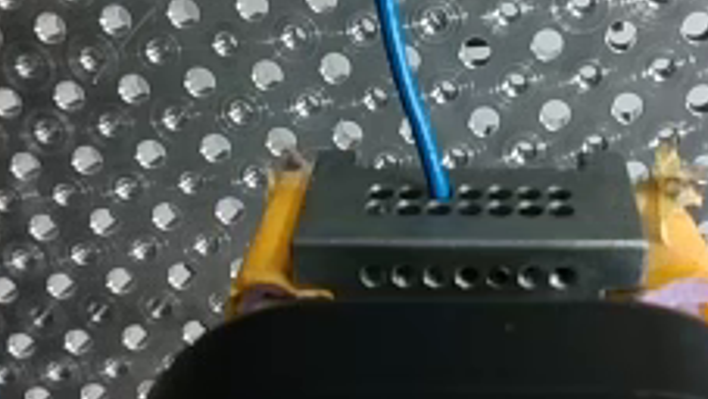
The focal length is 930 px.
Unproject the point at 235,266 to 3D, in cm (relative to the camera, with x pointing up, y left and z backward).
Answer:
(-2.0, 3.6, -29.6)

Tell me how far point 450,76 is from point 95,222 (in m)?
0.12

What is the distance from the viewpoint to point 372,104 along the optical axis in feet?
0.88

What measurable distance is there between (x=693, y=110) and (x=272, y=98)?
119 mm

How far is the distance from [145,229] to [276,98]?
6.2 cm

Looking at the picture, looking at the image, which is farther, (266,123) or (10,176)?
(10,176)

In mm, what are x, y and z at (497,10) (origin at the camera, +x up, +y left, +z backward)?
(51, -39, -248)

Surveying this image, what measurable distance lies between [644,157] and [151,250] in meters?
0.15

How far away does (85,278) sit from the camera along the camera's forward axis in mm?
309

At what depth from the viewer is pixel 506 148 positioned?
262 mm

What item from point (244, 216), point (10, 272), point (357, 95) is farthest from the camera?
point (10, 272)

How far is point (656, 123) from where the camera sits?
0.25m

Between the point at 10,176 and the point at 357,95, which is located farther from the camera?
the point at 10,176

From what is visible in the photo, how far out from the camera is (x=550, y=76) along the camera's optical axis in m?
0.25

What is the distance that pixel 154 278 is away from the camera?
30.4cm

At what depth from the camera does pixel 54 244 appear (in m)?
0.31

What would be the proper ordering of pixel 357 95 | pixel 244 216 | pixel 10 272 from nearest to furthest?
1. pixel 357 95
2. pixel 244 216
3. pixel 10 272

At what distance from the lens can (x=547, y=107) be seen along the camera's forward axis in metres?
0.26

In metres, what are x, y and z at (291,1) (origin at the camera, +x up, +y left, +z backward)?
(0.055, 0.017, -0.260)

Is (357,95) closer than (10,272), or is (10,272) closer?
(357,95)

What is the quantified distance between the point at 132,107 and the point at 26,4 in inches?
1.60

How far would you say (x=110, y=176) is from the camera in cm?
29.3

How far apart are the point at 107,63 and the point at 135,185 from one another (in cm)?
3.8
